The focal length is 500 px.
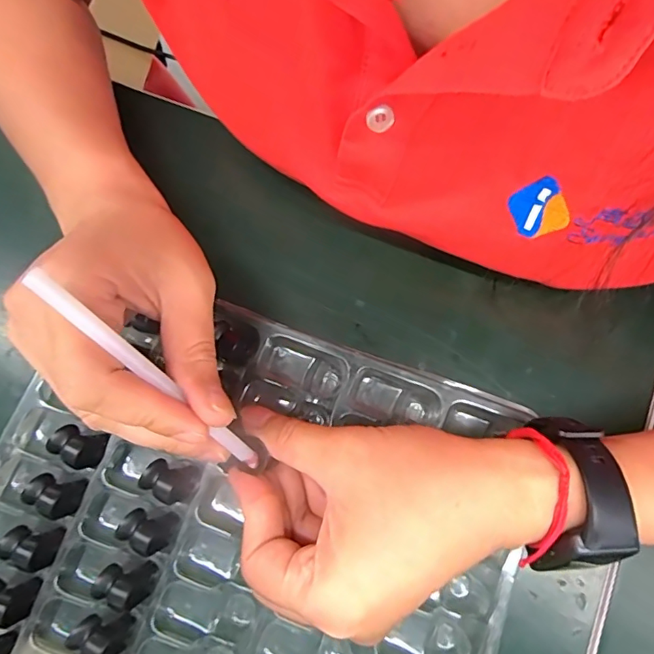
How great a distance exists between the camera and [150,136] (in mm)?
317

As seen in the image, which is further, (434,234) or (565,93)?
(434,234)

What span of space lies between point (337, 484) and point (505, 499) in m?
0.06

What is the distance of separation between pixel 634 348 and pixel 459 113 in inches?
6.78

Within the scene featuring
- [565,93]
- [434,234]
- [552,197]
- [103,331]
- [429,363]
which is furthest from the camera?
[429,363]

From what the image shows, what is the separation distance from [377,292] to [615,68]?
6.73 inches

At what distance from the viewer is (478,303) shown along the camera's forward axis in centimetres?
28.1

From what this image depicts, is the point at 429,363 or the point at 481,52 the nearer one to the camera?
the point at 481,52

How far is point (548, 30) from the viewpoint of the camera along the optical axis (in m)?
0.14

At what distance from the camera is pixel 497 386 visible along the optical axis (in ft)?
0.89

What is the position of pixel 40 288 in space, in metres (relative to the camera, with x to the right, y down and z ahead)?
(-0.085, -0.011, 0.154)

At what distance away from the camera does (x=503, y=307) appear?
0.28m

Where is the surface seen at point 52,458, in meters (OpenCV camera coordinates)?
(-0.133, 0.064, 0.252)

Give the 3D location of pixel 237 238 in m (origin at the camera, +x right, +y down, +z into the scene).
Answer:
(-0.055, -0.055, 0.317)

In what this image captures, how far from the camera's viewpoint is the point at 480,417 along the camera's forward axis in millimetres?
256

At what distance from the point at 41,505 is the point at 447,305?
23.0 cm

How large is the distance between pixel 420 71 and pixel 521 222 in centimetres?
8.1

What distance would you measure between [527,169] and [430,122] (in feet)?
0.14

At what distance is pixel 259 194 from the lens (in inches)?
12.74

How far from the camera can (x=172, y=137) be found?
1.055 ft

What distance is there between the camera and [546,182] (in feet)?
0.65

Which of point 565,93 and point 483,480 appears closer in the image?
point 565,93

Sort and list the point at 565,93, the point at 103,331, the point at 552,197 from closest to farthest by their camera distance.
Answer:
1. the point at 565,93
2. the point at 103,331
3. the point at 552,197
